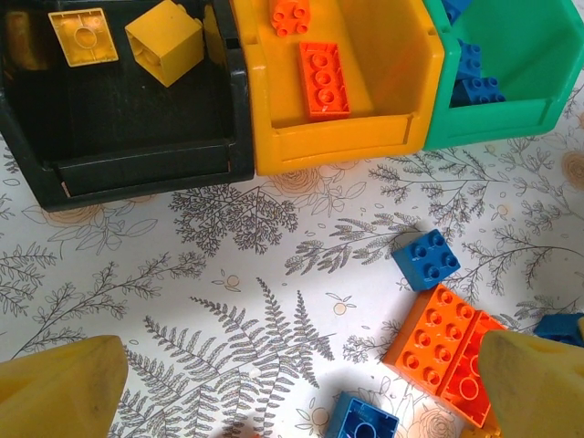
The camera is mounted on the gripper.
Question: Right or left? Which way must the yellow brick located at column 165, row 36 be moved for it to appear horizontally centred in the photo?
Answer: Right.

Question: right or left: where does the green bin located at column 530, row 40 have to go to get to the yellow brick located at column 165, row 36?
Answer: Left.

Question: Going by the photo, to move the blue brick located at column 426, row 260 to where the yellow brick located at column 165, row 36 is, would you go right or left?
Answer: Left.

